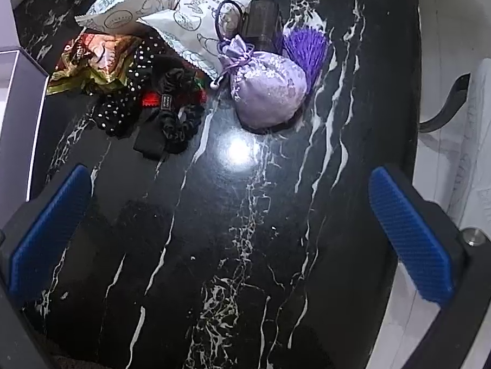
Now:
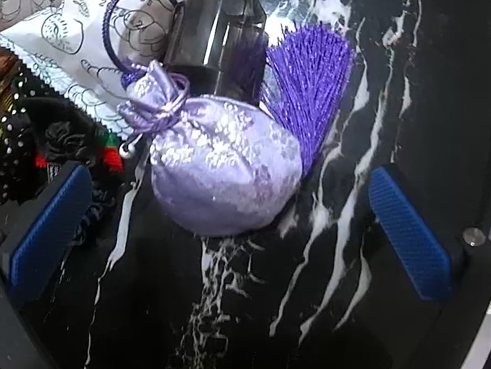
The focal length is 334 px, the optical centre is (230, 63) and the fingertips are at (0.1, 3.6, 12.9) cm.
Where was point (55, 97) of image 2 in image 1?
[173, 55]
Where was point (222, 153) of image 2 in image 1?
[272, 73]
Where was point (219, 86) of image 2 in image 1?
[267, 48]
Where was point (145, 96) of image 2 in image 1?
[234, 49]
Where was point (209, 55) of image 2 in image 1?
[263, 33]
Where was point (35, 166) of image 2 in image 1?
[142, 105]
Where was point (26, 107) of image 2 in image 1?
[153, 61]
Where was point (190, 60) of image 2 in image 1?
[255, 35]
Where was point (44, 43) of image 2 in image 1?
[173, 25]
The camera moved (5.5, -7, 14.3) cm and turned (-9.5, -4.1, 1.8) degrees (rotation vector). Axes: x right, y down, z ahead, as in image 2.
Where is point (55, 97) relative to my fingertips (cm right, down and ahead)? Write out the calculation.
In image 1: (173, 55)
Lens distortion: too large to triangulate
Estimated depth ≈ 14.8 cm
Right of the camera ≈ -8.6 cm
Down from the camera ≈ 1.6 cm
From the fingertips = (right, down, depth) − fingertips = (-8.6, 1.6, 14.8) − (0.1, 3.6, 12.9) = (-8.7, -2.0, 1.9) cm
Is that point where the fingertips would close? no
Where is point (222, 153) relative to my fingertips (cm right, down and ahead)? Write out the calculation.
In image 1: (272, 73)
Lens distortion: small
Without the rotation = (272, 73) rotated by (9.5, 4.1, -1.8) degrees = (297, 15)
Shift in y = 15 − 153 = -138 px
Pixels from centre = 15 − 63 = -48 px
Depth = (focal length × move down − pixels from centre × move ahead) ÷ shift = (334 × (-7) − (-48) × 14.3) ÷ (-138) = (-2338 − (-686.4)) ÷ (-138) = -1651.6 ÷ (-138) = 12.0 cm
Right of the camera = (x − centre x) × depth ÷ focal length = (222 − 230) × 12.0 ÷ 334 = -0.3 cm
Down from the camera = (y − centre y) × depth ÷ focal length = (153 − 63) × 12.0 ÷ 334 = 3.2 cm
From the fingertips = (right, down, depth) − fingertips = (-0.3, 3.2, 12.0) − (0.1, 3.6, 12.9) = (-0.4, -0.4, -0.9) cm
Is that point where the fingertips would close? yes
